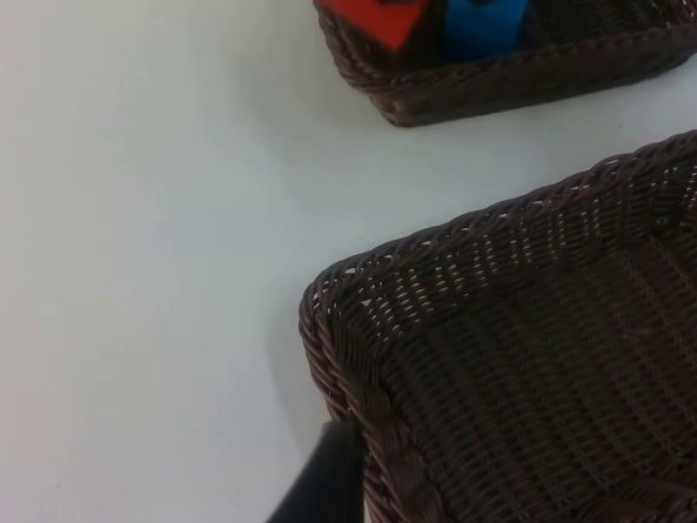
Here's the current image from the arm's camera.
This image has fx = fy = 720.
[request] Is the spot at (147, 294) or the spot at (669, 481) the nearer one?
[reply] The spot at (669, 481), it seems.
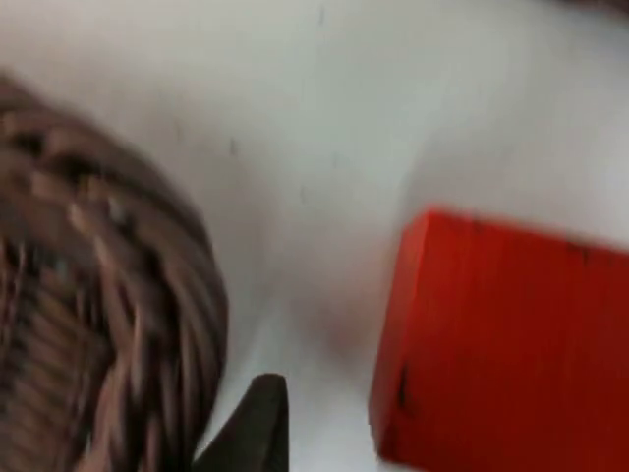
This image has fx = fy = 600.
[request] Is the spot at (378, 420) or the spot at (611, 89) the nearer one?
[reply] The spot at (378, 420), it seems.
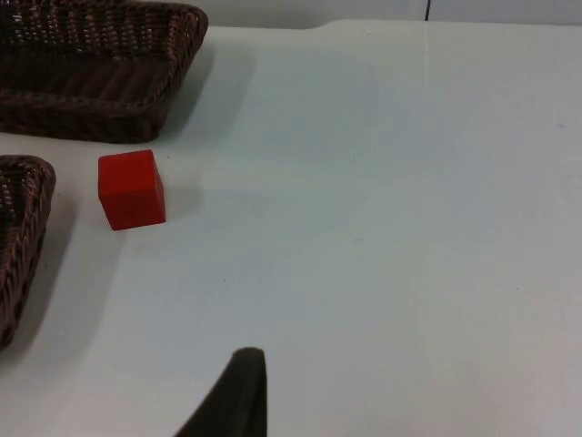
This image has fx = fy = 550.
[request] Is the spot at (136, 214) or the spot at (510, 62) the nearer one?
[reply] The spot at (136, 214), it seems.
